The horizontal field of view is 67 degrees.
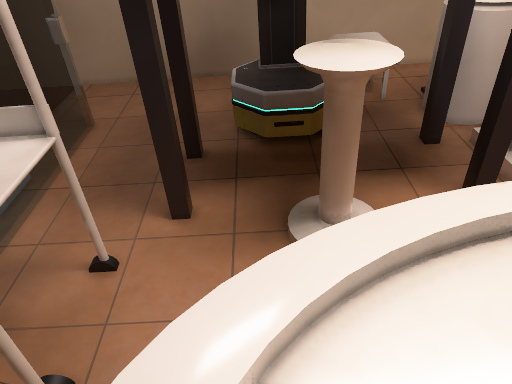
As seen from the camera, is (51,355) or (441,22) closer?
(51,355)

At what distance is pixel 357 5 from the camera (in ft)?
8.01

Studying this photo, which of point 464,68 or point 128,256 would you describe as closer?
point 128,256

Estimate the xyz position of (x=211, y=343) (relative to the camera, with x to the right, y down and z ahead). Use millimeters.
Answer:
(-20, 69, 176)

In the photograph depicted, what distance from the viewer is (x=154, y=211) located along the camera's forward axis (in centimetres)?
148.1

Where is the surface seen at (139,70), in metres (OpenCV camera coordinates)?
(-0.335, -0.350, 1.105)

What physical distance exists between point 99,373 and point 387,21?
2.53m

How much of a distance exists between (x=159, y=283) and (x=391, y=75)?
6.743 ft

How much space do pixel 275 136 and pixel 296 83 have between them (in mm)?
263

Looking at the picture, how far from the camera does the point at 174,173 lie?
1313mm

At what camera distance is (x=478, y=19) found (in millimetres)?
1638

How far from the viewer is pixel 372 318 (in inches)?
7.95

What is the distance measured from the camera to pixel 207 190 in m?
1.57

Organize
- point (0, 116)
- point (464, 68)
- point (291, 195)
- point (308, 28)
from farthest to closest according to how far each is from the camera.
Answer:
point (308, 28)
point (464, 68)
point (291, 195)
point (0, 116)

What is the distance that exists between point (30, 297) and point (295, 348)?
1233 millimetres

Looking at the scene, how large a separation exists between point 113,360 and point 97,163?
1066 millimetres

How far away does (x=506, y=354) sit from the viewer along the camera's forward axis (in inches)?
7.16

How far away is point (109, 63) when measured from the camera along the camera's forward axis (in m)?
2.63

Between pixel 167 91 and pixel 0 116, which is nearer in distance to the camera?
pixel 0 116

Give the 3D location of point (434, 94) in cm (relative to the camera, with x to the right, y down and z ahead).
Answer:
(76.2, -41.6, 163.9)

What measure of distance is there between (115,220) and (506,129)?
139.0cm

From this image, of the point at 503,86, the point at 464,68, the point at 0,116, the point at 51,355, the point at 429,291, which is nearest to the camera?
the point at 429,291

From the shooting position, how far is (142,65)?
1097 millimetres
